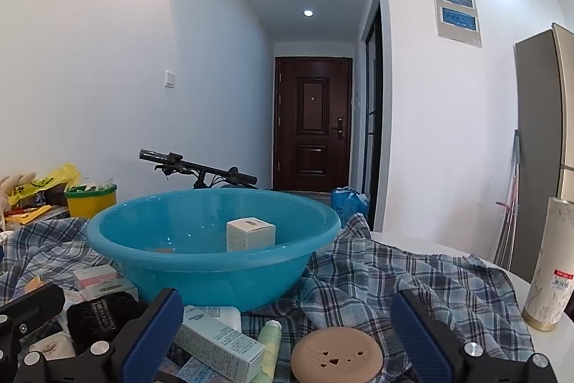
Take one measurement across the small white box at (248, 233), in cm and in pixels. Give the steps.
True size ≈ 8.2 cm
Endpoints: (226, 236), (275, 231)
Size in pixels = √((275 − 226)² + (236 − 231)²) = 49 px
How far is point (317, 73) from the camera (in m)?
3.832
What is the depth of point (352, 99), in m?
3.853
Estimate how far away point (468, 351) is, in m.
0.062
